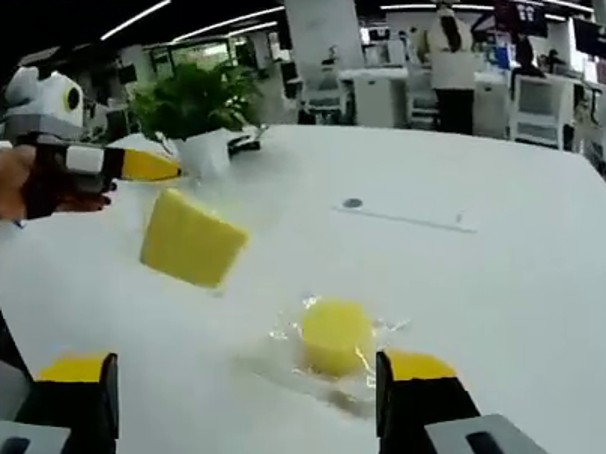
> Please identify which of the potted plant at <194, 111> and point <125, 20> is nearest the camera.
The potted plant at <194, 111>
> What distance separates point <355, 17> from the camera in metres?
5.073 m
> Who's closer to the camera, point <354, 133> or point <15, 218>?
Point <15, 218>
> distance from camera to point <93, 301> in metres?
0.433 m
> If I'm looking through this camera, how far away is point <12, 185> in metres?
0.198 m
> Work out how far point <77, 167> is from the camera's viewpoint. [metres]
0.209 m
